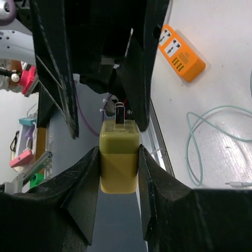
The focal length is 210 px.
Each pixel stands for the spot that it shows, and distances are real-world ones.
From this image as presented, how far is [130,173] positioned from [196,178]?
9.83 inches

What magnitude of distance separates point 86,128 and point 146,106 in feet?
1.751

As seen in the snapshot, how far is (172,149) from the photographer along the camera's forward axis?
403mm

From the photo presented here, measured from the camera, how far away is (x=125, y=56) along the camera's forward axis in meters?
0.209

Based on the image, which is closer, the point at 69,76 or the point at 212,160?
the point at 69,76

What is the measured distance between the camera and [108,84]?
492 millimetres

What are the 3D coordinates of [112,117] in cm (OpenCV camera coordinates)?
(-3.9, -2.3, 58.2)

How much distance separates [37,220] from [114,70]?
485 mm

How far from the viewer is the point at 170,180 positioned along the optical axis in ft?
0.276

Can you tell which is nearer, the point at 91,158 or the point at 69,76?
the point at 91,158

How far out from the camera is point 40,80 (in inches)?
7.22

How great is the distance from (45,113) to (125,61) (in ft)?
2.709

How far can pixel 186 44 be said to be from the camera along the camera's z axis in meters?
0.408

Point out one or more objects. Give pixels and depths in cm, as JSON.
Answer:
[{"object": "yellow plug", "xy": [118, 158], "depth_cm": 13.4}]

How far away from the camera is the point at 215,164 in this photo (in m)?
0.331

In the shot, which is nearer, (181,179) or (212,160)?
(212,160)

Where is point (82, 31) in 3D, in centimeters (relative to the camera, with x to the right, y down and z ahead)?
(-3.7, -8.0, 17.2)

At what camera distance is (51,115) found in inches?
37.40
